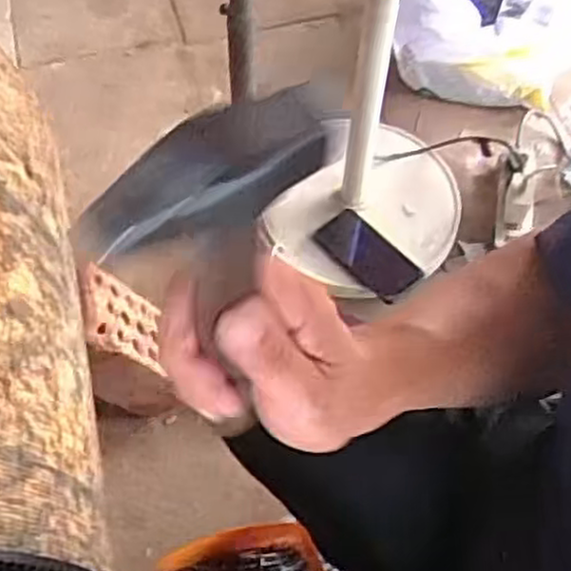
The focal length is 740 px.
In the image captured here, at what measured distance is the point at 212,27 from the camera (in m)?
1.375

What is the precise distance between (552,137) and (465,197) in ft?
0.610

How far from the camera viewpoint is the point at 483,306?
0.432 m

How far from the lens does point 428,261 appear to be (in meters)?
1.074

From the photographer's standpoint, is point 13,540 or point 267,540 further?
point 267,540

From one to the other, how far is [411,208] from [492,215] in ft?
0.498

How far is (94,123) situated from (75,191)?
0.137m

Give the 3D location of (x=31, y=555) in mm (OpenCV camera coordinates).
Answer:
(-133, 142, 381)

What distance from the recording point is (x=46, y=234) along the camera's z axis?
572 mm

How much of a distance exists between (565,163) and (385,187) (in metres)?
0.304

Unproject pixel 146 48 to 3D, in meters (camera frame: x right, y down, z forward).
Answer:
(-0.254, -0.433, 1.354)

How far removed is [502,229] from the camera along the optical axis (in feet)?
3.687

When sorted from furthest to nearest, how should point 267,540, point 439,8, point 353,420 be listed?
point 439,8, point 267,540, point 353,420

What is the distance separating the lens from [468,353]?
0.417 meters

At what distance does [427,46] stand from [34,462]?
1065 millimetres

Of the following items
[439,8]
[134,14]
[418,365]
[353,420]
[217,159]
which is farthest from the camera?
[134,14]

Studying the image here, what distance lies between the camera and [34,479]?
421 millimetres

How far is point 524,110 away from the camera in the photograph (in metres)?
1.267

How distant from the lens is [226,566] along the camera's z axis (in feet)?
1.626

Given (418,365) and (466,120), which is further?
(466,120)

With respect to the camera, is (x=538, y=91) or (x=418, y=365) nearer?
(x=418, y=365)

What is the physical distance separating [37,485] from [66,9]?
3.829 ft

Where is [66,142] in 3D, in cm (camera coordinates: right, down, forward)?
(-36.2, -23.6, 121.5)
